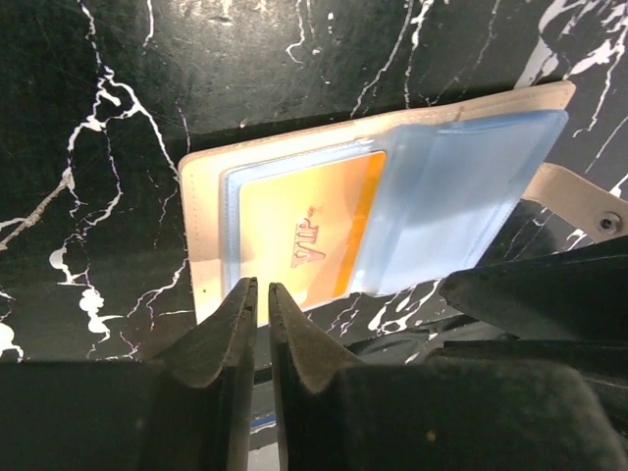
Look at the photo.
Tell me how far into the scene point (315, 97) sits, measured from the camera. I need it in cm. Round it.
13
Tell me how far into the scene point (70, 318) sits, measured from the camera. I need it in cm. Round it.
15
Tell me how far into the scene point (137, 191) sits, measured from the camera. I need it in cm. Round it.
12
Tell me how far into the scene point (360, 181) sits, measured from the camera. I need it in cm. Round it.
16
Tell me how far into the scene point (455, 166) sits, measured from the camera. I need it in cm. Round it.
17
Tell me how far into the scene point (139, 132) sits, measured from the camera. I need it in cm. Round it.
11
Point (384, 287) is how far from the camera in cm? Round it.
22
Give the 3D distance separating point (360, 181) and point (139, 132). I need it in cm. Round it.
8
